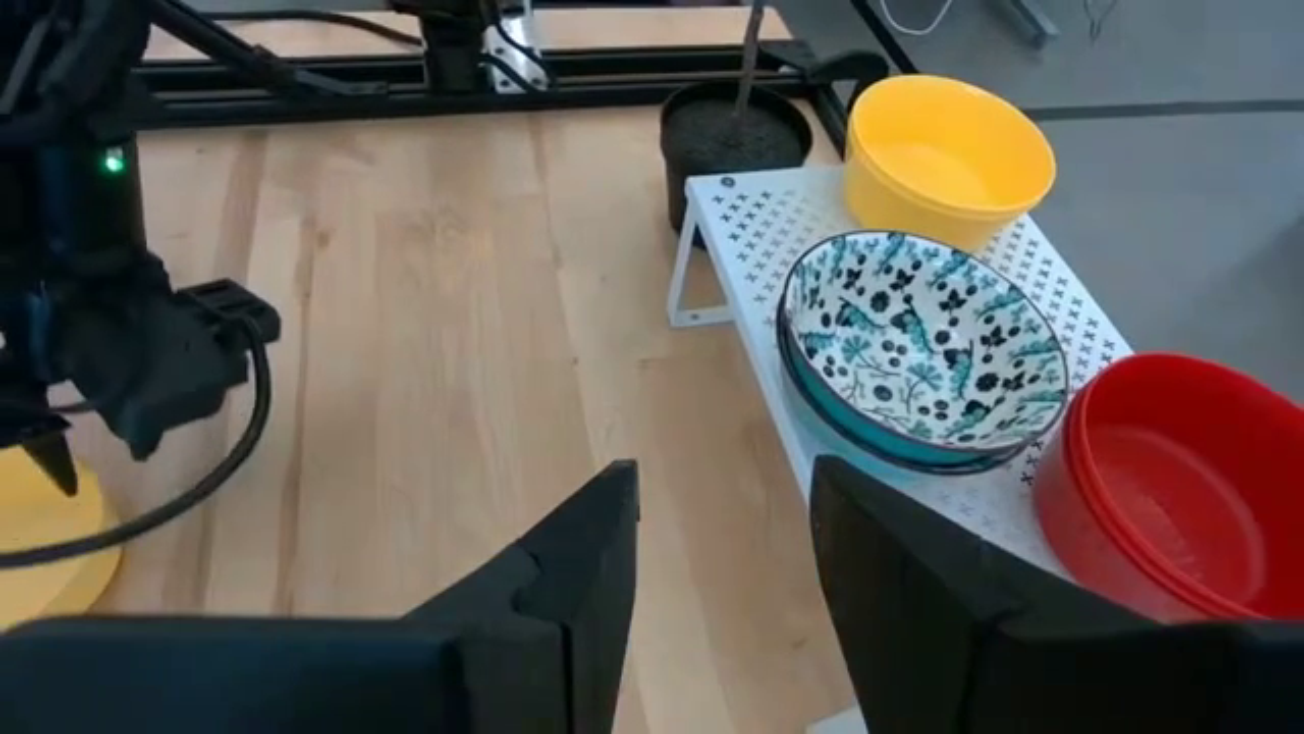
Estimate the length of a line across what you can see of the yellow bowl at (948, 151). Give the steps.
Real span: about 11.6 cm
Opposite edges: (848, 139), (1053, 186)
Span in the image = sqrt((1053 - 848)^2 + (186 - 139)^2) = 210 px
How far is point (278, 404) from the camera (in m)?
0.443
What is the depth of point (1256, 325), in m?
1.776
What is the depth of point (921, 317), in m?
0.324
